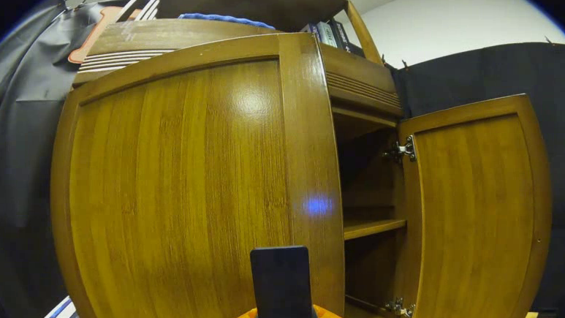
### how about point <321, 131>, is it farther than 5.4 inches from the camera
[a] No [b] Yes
[b]

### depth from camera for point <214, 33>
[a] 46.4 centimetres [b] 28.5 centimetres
[b]

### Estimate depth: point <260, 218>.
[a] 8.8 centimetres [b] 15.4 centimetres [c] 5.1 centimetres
[b]

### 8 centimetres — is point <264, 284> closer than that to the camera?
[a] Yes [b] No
[b]

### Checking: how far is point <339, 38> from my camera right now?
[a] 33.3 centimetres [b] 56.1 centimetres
[b]

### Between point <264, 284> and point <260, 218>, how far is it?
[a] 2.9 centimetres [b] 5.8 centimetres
[b]

